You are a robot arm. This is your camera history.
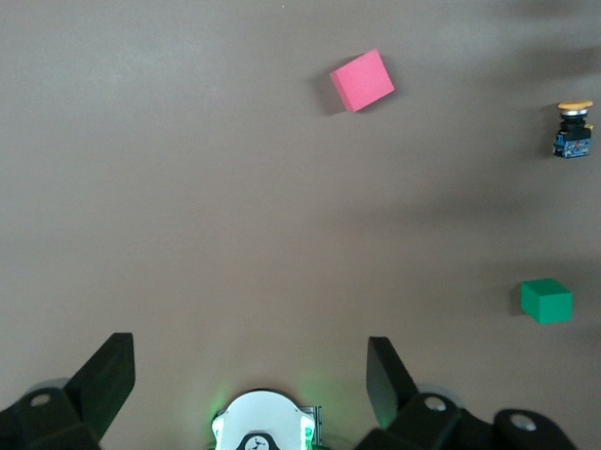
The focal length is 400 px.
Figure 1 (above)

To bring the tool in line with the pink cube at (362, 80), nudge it right.
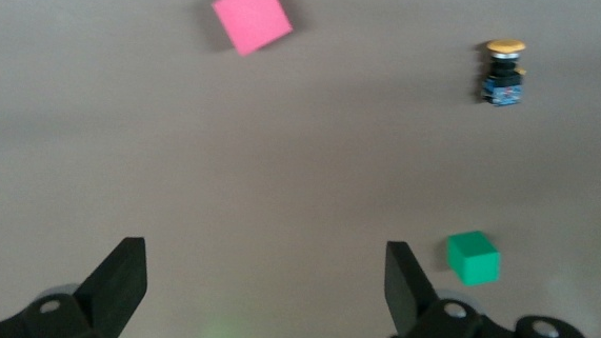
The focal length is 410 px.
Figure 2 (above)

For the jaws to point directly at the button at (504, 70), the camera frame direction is up.
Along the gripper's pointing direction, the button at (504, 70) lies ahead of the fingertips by 0.336 metres.
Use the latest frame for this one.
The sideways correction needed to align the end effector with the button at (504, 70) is 0.268 metres right.
